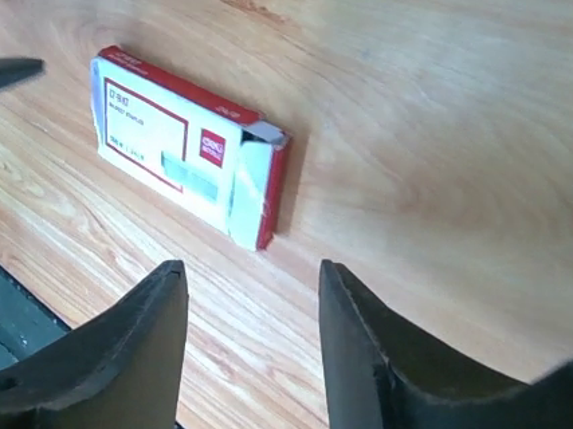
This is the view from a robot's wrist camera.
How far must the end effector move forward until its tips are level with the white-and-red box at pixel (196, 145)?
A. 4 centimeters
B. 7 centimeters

A.

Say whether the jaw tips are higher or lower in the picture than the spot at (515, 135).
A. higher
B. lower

B.

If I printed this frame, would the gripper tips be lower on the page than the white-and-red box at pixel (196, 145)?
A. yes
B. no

A.

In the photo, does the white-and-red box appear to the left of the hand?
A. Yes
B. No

A.

